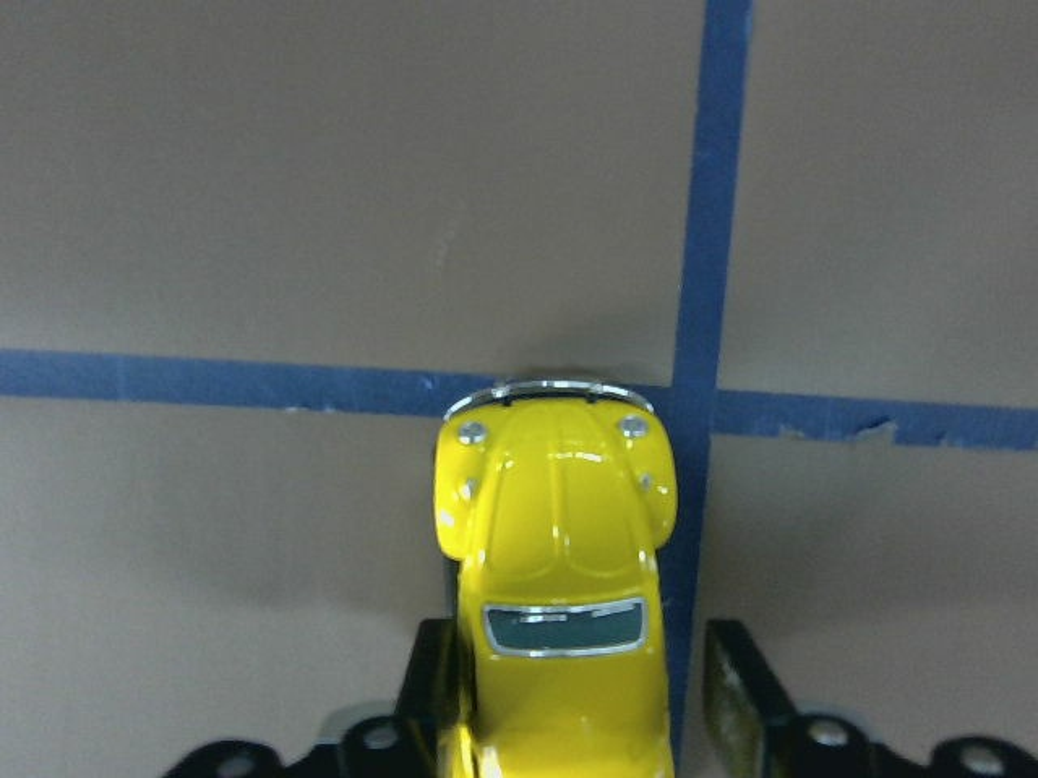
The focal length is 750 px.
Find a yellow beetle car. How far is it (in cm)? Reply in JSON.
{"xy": [557, 490], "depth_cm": 13.6}
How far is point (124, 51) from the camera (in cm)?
14.9
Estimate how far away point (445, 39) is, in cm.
15.2
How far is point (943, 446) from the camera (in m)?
0.170
